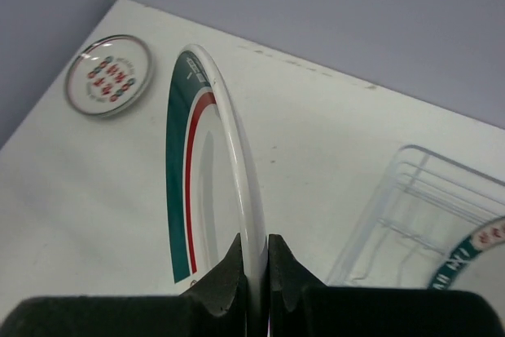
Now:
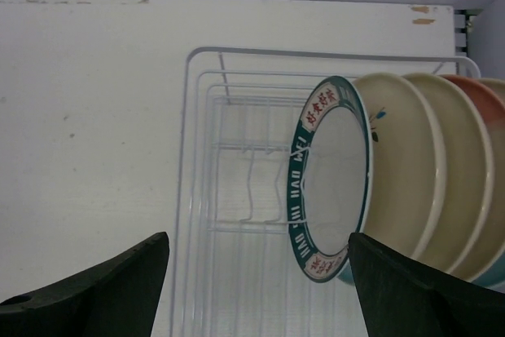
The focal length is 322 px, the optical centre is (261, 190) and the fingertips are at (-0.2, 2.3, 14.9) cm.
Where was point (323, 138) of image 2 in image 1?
[489, 261]
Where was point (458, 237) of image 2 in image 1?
out of view
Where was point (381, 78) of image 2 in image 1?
out of view
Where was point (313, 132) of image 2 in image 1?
[480, 251]
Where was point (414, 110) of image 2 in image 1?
out of view
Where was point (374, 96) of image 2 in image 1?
out of view
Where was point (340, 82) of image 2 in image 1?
out of view
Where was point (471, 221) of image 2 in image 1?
out of view
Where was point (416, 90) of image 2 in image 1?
out of view
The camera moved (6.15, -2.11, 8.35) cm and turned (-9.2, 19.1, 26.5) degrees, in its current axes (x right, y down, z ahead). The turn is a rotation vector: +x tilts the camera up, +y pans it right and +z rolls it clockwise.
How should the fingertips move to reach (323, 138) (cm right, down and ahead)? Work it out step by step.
In image 1: (489, 261)
Lens distortion: too large to triangulate
Depth by eye ≈ 35.2 cm
Right of the camera = (x - centre x) * depth / focal length = (323 - 261) * 35.2 / 322 = 6.8 cm
Down from the camera = (y - centre y) * depth / focal length = (138 - 190) * 35.2 / 322 = -5.7 cm
Offset = (right, down, depth) - fingertips = (6.8, -5.7, 35.2) - (-0.2, 2.3, 14.9) = (7.0, -8.0, 20.3) cm
Between the fingers? no
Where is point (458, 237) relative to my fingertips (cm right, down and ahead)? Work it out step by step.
In image 1: out of view, so can't triangulate
Depth by eye ≈ 23.8 cm
Right of the camera ≈ 14.8 cm
Down from the camera ≈ 3.5 cm
Offset = (right, down, depth) - fingertips = (14.8, 3.5, 23.8) - (-0.2, 2.3, 14.9) = (15.0, 1.2, 8.9) cm
Between the fingers? no
